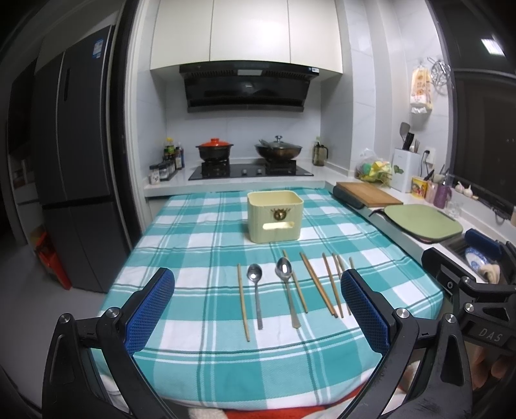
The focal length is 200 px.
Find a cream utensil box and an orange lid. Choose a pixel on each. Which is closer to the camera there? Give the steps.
Cream utensil box: pixel (274, 213), depth ~ 56.9 cm
Orange lid: pixel (213, 141), depth ~ 119.9 cm
Compare the depths: 56.9 < 119.9
Closer: cream utensil box
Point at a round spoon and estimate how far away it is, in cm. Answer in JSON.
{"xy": [253, 271], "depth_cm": 46.0}
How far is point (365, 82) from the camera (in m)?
0.943
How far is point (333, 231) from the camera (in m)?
0.664
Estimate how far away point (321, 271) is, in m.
0.477
